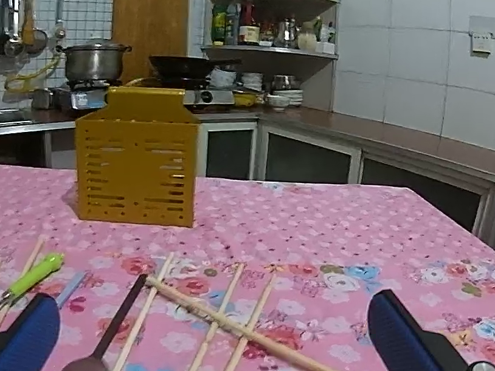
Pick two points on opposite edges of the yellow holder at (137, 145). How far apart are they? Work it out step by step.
Real span ≈ 14.9 cm
Opposite edges: (77, 151), (196, 158)
Apparent span = √((196 - 77)² + (158 - 151)²) = 119 px
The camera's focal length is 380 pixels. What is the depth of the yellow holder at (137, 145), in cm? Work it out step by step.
Depth = focal length × real span / apparent span = 380 × 14.9 / 119 = 47.6 cm
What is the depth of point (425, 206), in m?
0.588
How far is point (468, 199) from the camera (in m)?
0.924
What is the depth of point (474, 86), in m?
1.291
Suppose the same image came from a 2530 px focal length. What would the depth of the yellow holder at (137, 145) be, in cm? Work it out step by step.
Depth = focal length × real span / apparent span = 2530 × 14.9 / 119 = 316.8 cm
